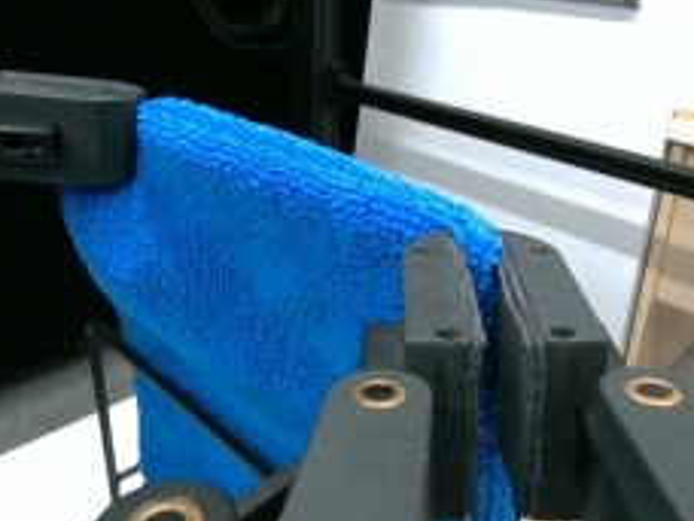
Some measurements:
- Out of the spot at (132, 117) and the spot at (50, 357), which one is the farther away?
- the spot at (50, 357)
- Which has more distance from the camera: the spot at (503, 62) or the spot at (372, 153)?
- the spot at (372, 153)
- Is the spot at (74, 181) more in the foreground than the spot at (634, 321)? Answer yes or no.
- yes
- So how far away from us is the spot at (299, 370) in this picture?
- 0.15 m
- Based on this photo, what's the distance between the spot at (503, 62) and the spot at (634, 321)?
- 0.65 m
